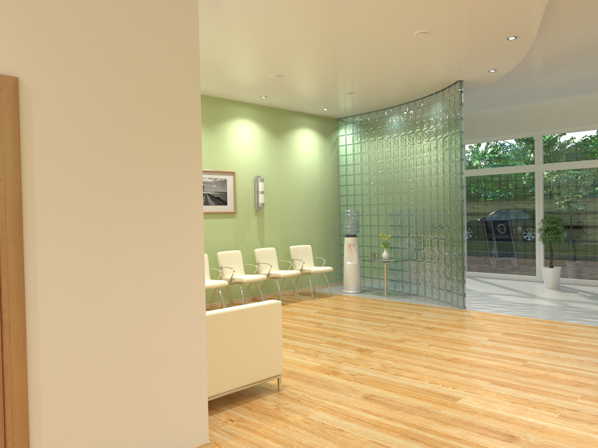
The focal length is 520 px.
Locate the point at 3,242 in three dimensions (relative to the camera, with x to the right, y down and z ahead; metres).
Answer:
(-1.36, 0.08, 2.39)

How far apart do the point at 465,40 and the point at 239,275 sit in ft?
15.6

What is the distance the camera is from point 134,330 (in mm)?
2864

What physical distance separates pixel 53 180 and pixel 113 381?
1101 mm

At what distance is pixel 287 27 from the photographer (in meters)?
5.27

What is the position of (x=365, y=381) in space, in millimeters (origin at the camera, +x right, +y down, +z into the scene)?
(570, 1354, 4455)

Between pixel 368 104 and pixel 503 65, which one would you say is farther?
pixel 368 104

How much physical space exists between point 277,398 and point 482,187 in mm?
8416

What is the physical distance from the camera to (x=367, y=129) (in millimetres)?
9862

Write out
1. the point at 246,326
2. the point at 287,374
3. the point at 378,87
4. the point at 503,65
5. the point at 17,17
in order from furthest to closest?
1. the point at 378,87
2. the point at 503,65
3. the point at 287,374
4. the point at 246,326
5. the point at 17,17

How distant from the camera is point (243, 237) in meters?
8.68

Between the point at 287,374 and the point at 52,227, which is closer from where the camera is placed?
the point at 52,227

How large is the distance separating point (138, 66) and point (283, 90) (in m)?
5.21

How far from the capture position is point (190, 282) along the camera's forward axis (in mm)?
3124

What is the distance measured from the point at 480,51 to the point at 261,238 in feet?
15.1

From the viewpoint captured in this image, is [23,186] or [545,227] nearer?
[23,186]

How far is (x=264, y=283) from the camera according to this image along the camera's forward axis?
8.53 meters

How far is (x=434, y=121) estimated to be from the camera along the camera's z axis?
8.37 metres

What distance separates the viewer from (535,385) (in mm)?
4254

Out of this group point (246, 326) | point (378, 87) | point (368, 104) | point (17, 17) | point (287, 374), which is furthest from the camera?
point (368, 104)

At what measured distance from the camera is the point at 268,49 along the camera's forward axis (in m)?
5.97

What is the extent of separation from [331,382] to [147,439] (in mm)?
1905

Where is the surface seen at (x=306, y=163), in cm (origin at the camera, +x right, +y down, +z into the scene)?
(14, -115, 978)
